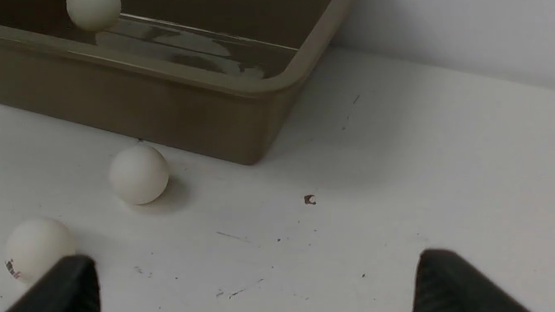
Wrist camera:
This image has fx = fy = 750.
Is the spot at column 328, row 252 less than 8.3 inches away from where the picture was taken?
A. No
B. Yes
=> A
How far is the spot at column 361, row 185 located from the spot at column 107, row 116?
A. 2.2 inches
B. 4.1 inches
C. 7.7 inches
D. 14.3 inches
=> C
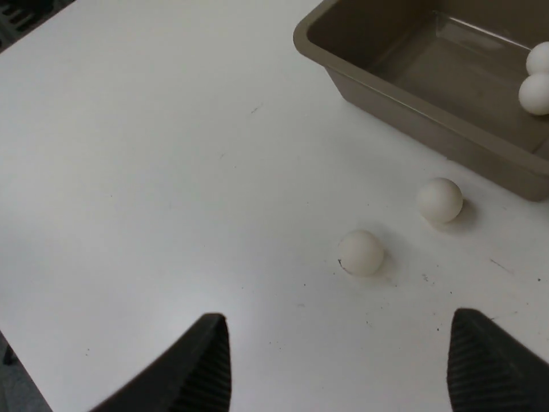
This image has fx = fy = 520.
Is the spot at column 267, row 127 less than 15 inches away from where the picture was taken?
A. No
B. Yes
=> A
How far is the spot at column 486, row 247 located from the spot at column 281, row 196?
A. 3.7 inches
B. 2.5 inches
C. 5.5 inches
D. 8.2 inches
=> D
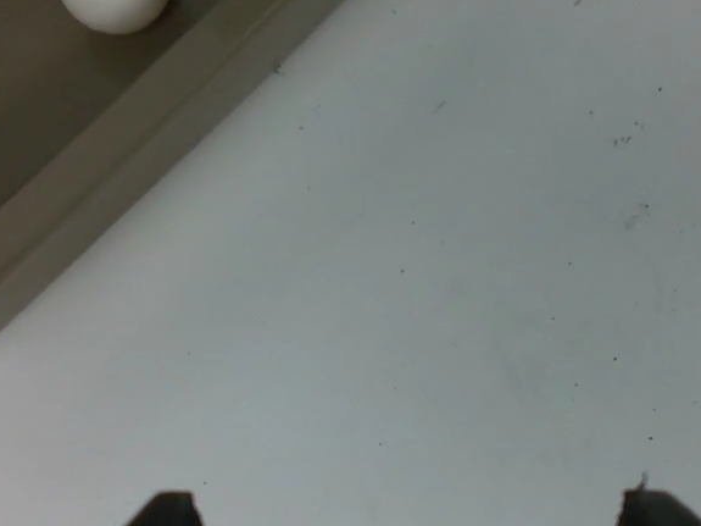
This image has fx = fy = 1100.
Is the spot at column 546, row 54 less than 20 inches away from where the picture was taken?
A. No
B. Yes
=> B
How far is the spot at column 496, row 223 located from the spot at column 700, row 220?
A. 0.8 inches
B. 2.8 inches
C. 1.5 inches
=> B
